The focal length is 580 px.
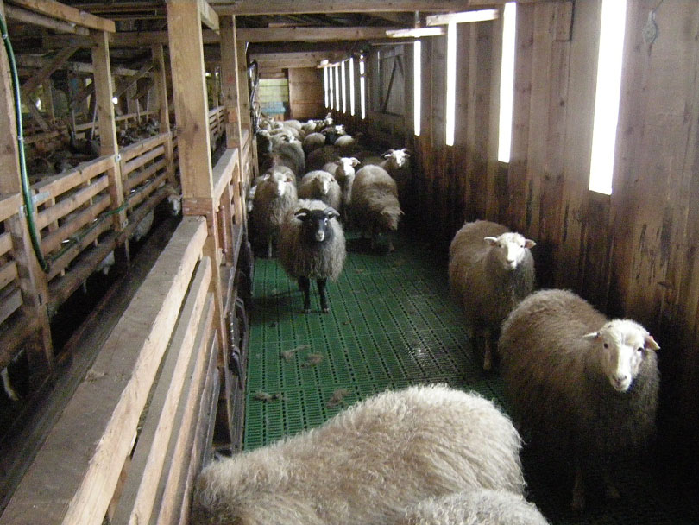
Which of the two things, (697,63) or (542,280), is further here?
(542,280)

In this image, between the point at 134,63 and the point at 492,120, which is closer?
the point at 492,120

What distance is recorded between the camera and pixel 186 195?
3432mm

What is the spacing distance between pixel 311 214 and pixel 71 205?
2.61 metres

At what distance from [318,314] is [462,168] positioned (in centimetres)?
285

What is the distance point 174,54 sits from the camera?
124 inches

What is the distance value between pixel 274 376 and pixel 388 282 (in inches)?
105

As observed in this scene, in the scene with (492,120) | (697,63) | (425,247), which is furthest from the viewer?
(425,247)

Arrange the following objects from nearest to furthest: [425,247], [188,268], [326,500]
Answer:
[326,500]
[188,268]
[425,247]

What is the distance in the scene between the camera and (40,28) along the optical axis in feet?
20.6

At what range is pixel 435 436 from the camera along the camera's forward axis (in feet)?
8.42

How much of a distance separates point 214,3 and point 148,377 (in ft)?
16.5

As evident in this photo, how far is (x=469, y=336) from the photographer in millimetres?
5609

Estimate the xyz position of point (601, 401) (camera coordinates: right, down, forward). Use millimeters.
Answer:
(1388, 769, 3217)

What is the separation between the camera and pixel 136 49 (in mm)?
11102

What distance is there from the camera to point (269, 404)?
14.7ft

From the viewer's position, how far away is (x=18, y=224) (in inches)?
128

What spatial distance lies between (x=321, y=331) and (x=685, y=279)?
3367 mm

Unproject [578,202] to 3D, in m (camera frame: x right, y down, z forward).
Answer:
(1.83, -0.48, 4.65)

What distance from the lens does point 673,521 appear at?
10.6 feet

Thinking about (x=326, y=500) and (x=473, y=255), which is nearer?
(x=326, y=500)

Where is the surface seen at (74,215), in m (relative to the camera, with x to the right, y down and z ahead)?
(-2.18, -0.37, 4.62)

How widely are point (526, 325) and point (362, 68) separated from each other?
1472cm
